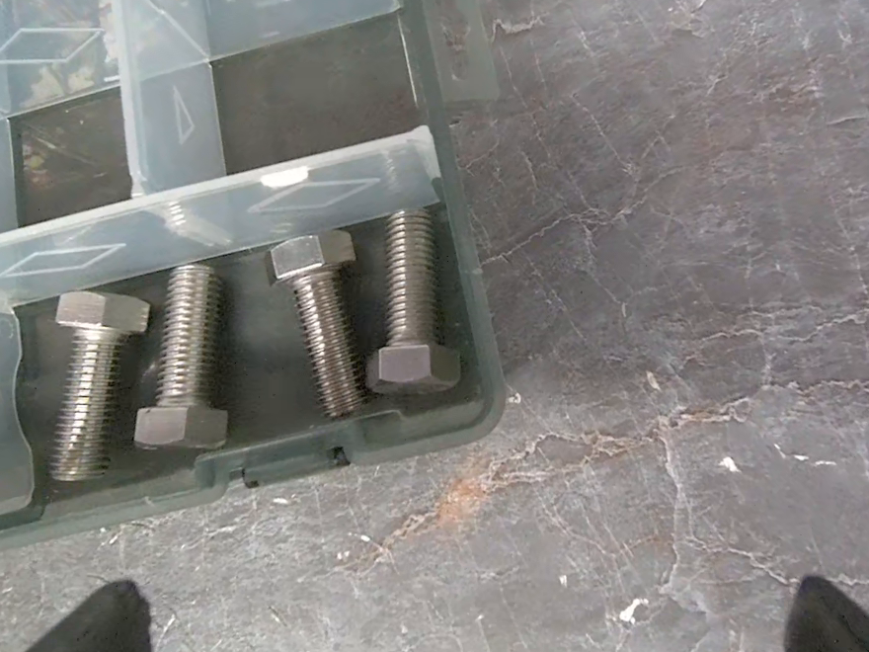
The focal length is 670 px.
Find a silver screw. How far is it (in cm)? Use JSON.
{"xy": [105, 314], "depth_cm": 19.2}
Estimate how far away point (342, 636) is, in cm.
19.2
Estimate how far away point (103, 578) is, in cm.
20.2
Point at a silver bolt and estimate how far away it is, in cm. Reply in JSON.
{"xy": [171, 426], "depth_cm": 18.2}
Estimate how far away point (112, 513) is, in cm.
18.2
